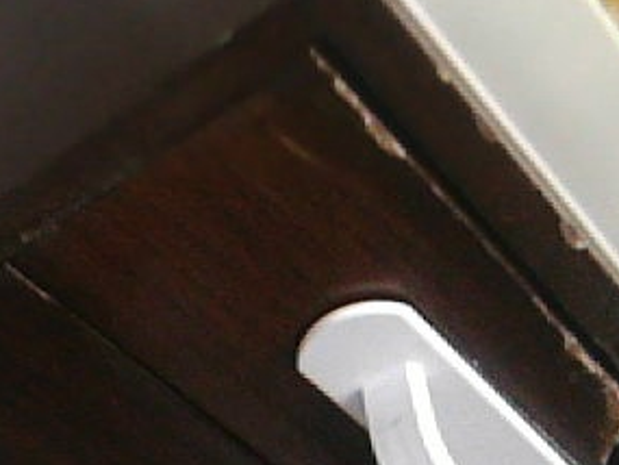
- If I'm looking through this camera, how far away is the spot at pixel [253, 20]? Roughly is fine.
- approximately 19 centimetres
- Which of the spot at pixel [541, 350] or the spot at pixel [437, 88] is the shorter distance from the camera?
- the spot at pixel [437, 88]
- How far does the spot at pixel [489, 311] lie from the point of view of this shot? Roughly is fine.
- approximately 24 centimetres
